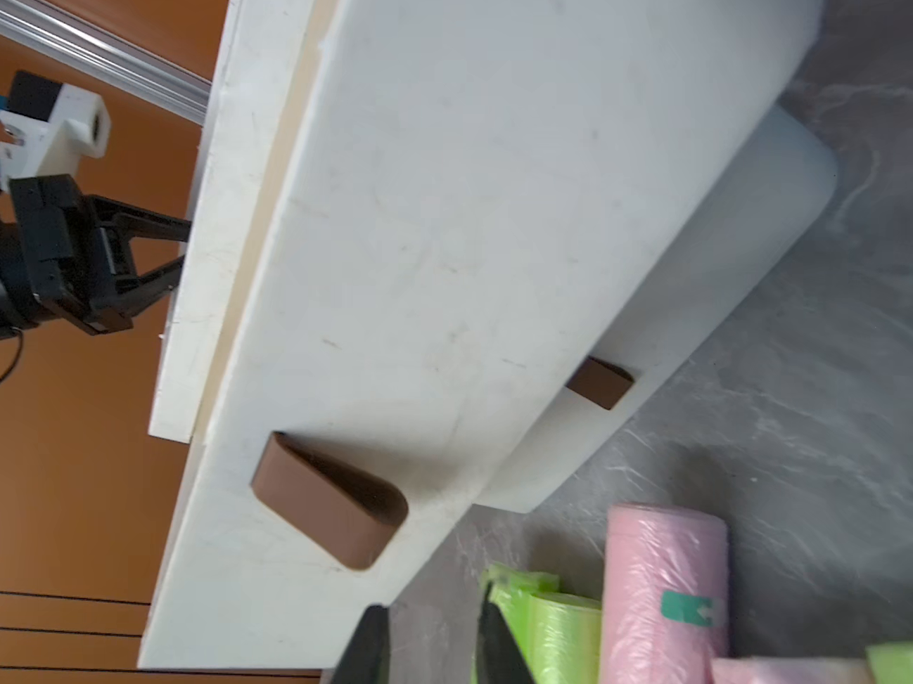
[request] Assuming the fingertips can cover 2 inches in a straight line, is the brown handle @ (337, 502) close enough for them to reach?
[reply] yes
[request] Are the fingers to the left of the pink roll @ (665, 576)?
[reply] yes
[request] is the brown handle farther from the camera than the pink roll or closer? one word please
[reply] closer
